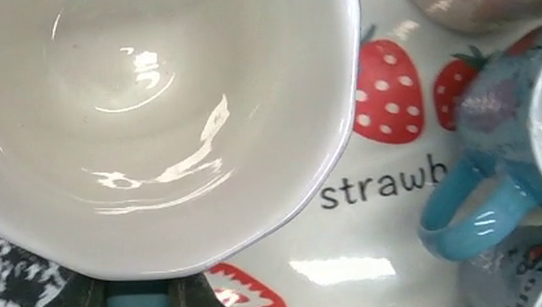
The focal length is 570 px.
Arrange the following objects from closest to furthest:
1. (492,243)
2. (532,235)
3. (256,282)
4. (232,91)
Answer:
1. (232,91)
2. (492,243)
3. (532,235)
4. (256,282)

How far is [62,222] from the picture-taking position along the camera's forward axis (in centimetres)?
10.6

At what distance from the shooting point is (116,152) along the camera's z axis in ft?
0.39

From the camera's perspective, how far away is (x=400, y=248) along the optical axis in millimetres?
307

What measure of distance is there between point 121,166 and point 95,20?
0.03 m

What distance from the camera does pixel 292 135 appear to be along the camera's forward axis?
0.378 feet

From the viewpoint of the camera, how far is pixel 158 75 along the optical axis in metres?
0.12

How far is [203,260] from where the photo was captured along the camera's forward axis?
10.8 centimetres

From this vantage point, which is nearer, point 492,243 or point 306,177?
point 306,177

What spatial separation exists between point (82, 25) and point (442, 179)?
20.0 cm

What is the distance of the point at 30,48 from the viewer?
114 millimetres

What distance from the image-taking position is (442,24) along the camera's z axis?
11.71 inches

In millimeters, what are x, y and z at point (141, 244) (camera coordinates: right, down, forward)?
(-26, 18, 110)

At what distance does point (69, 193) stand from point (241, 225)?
0.04 metres

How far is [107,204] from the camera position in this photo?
11.3cm

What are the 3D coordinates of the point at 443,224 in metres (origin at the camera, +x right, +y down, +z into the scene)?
(0.072, 0.031, 0.259)

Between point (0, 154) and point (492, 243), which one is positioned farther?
point (492, 243)

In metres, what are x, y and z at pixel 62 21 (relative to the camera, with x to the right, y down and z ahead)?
(-0.044, -0.028, 0.118)

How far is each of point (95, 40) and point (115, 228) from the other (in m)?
0.04

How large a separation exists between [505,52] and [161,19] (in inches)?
6.70

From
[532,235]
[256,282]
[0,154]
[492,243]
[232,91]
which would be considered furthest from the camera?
[256,282]

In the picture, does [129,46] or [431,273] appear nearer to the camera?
[129,46]

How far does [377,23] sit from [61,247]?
233mm
